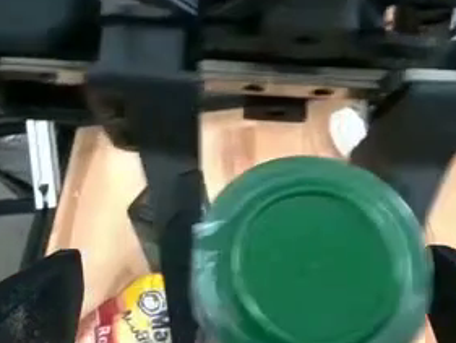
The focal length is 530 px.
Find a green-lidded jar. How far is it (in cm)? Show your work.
Position in the image: (312, 264)
Endpoints: (195, 273), (430, 273)
Size in pixels = 430 - 195 = 235 px
True size ≈ 4.3 cm
Distance = focal length * true size / size in pixels = 530 * 4.3 / 235 = 9.7 cm
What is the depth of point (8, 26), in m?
0.124
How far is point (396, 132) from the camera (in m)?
0.132
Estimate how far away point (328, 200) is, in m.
0.102
